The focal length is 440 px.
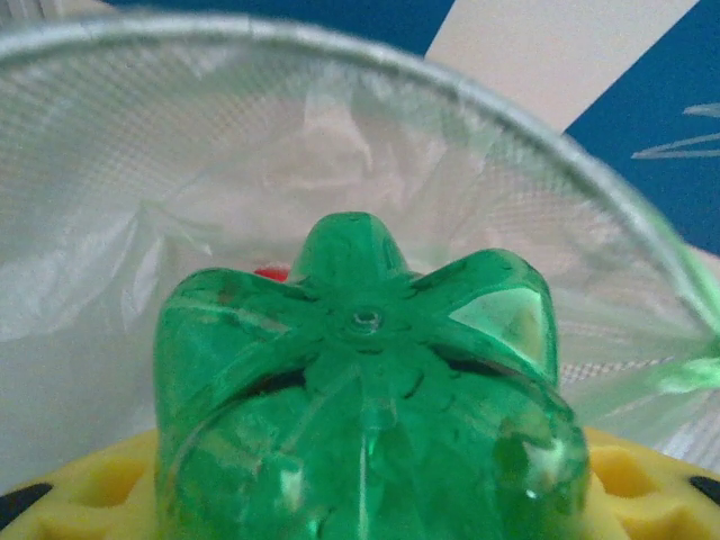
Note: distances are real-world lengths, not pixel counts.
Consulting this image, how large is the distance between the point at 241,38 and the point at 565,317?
13.7cm

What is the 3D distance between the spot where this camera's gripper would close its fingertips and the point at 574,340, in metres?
0.097

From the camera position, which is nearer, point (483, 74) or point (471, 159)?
point (471, 159)

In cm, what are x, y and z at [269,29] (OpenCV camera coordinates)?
(-2.6, -6.8, 12.5)

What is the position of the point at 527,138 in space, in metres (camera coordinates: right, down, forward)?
(0.056, -0.044, 0.148)

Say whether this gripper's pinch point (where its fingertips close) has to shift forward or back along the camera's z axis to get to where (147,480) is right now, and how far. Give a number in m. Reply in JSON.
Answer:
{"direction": "back", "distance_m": 0.031}

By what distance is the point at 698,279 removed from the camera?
0.454 ft

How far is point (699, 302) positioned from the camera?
0.137 metres

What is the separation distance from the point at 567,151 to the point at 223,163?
113 mm

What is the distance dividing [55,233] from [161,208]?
0.098ft

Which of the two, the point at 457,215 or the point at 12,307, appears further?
the point at 457,215

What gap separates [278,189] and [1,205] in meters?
0.075

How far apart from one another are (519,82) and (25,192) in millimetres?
299

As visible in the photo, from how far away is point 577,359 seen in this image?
15.5cm

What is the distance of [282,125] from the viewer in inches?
5.29

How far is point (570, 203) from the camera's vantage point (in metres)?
0.150

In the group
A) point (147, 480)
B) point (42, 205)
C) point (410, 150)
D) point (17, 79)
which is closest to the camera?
point (147, 480)

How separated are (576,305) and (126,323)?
0.496 feet

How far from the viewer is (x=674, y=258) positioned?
14.2 centimetres

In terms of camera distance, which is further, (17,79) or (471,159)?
(471,159)

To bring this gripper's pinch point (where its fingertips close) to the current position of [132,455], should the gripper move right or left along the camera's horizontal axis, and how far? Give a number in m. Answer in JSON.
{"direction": "left", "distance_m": 0.037}

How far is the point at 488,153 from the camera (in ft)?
0.489

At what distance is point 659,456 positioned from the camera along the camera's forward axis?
0.216 feet

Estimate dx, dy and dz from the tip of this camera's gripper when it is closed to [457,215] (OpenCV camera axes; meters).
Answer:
(0.033, -0.054, 0.066)

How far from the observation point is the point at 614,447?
2.63 inches

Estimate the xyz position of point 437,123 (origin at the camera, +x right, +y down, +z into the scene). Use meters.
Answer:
(0.025, -0.048, 0.144)

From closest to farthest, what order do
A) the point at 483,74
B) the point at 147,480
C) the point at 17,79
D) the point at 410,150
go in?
1. the point at 147,480
2. the point at 17,79
3. the point at 410,150
4. the point at 483,74
